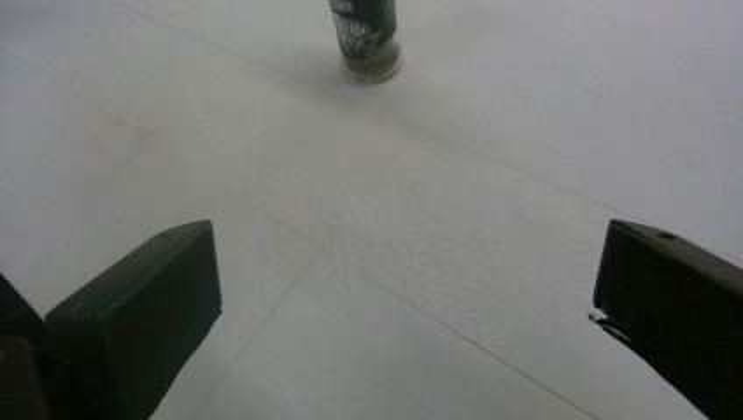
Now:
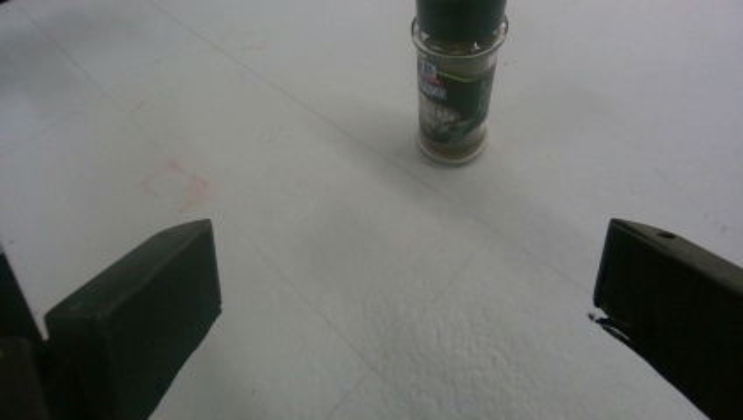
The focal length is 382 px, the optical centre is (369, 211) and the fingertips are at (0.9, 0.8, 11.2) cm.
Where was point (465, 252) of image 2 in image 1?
[392, 147]
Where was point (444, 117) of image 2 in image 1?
[356, 31]
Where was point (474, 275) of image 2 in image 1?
[401, 164]
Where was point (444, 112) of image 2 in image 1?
[355, 26]
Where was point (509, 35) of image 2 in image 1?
out of view
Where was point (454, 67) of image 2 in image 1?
out of view
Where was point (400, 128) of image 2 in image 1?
[325, 59]
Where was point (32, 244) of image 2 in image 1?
out of view
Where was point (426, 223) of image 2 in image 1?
[357, 130]
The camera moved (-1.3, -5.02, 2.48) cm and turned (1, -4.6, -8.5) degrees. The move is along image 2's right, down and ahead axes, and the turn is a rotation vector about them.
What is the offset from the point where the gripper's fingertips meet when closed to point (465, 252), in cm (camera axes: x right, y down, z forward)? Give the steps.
Match in image 1: (392, 147)
Lens distortion: small
Without the rotation = (392, 147) rotated by (-1, 4.6, 8.5) degrees = (432, 160)
Parallax in y = 160 - 252 = -92 px
Pixels from centre = 160 - 211 = -51 px
Depth = (focal length * move down - pixels from centre * move ahead) / parallax = (382 * (-5.02) - (-51) * 2.48) / (-92) = (-1917.64 - (-126.48)) / (-92) = -1791.16 / (-92) = 19.5 cm
Right of the camera = (x - centre x) * depth / focal length = (465 - 369) * 19.5 / 382 = 4.9 cm
Down from the camera = (y - centre y) * depth / focal length = (252 - 211) * 19.5 / 382 = 2.1 cm
From the fingertips = (right, down, depth) - fingertips = (4.9, 2.1, 19.5) - (0.9, 0.8, 11.2) = (4.0, 1.3, 8.3) cm
Is that point where the fingertips would close? no
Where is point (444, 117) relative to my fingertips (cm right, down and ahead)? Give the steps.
Match in image 1: (356, 31)
Lens distortion: small
Without the rotation = (356, 31) rotated by (-1, 4.6, 8.5) degrees = (413, 41)
Parallax in y = 41 - 117 = -76 px
Pixels from centre = 41 - 211 = -170 px
Depth = (focal length * move down - pixels from centre * move ahead) / parallax = (382 * (-5.02) - (-170) * 2.48) / (-76) = (-1917.64 - (-421.6)) / (-76) = -1496.04 / (-76) = 19.7 cm
Right of the camera = (x - centre x) * depth / focal length = (444 - 369) * 19.7 / 382 = 3.9 cm
Down from the camera = (y - centre y) * depth / focal length = (117 - 211) * 19.7 / 382 = -4.8 cm
From the fingertips = (right, down, depth) - fingertips = (3.9, -4.8, 19.7) - (0.9, 0.8, 11.2) = (3.0, -5.6, 8.5) cm
Is that point where the fingertips would close? no
